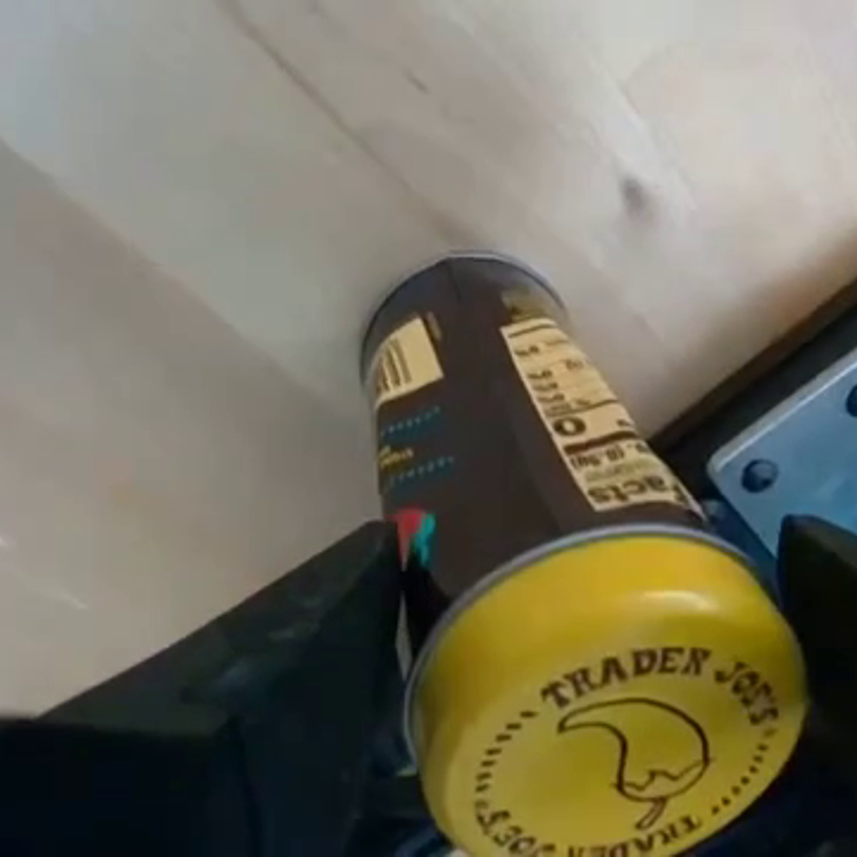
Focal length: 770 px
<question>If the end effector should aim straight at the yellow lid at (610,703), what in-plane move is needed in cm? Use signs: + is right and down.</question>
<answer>0.1, 0.2</answer>
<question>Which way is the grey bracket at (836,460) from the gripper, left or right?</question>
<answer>right</answer>
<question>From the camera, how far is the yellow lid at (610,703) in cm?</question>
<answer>8.4</answer>
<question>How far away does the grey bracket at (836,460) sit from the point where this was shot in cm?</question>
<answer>19.4</answer>
